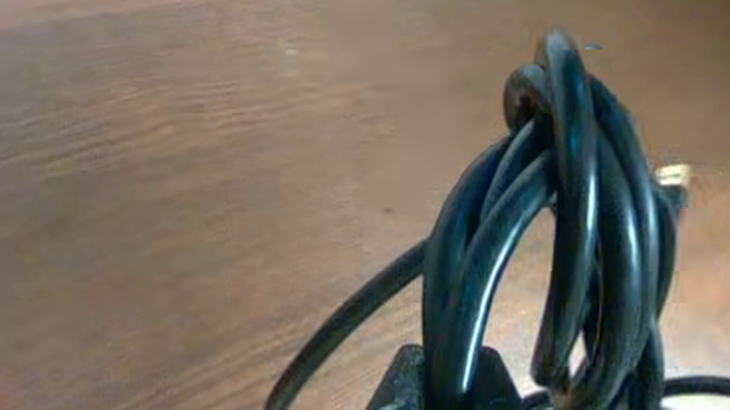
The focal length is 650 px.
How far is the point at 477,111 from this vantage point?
51.7 cm

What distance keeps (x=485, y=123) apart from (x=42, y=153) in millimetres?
307

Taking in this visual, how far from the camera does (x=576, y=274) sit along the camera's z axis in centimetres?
9.2

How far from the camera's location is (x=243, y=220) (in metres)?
0.420

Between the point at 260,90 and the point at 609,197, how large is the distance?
39.1 cm

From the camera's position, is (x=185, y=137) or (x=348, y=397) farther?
(x=185, y=137)

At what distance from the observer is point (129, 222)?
1.306ft

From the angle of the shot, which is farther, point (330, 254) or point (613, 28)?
point (613, 28)

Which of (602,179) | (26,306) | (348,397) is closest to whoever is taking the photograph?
(602,179)

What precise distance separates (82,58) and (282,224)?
0.531 ft

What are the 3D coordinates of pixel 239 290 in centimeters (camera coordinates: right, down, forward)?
(-7.3, 5.0, 40.3)

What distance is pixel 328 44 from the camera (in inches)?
19.35

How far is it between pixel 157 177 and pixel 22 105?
0.278 feet

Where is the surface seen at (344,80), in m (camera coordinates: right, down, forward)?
(-0.014, -0.094, 0.485)

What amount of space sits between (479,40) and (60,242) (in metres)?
0.352

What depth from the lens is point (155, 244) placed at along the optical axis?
0.398 metres

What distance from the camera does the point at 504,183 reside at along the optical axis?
9.4 centimetres

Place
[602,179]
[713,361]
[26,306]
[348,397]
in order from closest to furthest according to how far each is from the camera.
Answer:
1. [602,179]
2. [26,306]
3. [348,397]
4. [713,361]

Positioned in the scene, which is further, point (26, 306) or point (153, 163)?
point (153, 163)

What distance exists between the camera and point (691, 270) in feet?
1.746

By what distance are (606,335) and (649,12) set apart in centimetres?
65.7

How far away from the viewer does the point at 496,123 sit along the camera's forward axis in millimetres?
521

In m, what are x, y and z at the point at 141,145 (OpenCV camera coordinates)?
(-0.135, -0.038, 0.417)
